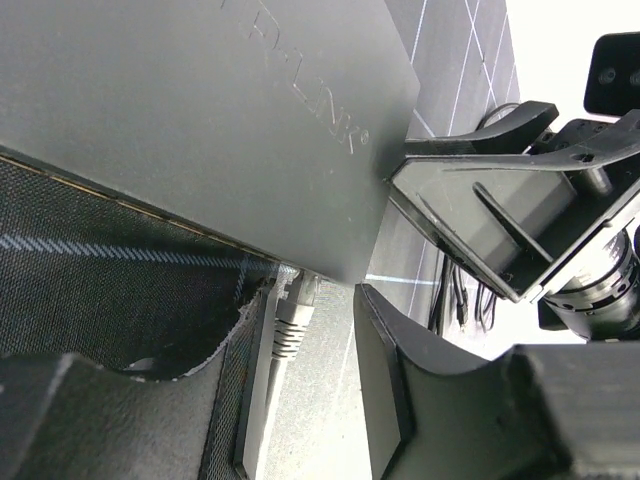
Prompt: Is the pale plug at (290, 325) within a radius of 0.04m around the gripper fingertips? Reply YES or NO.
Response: YES

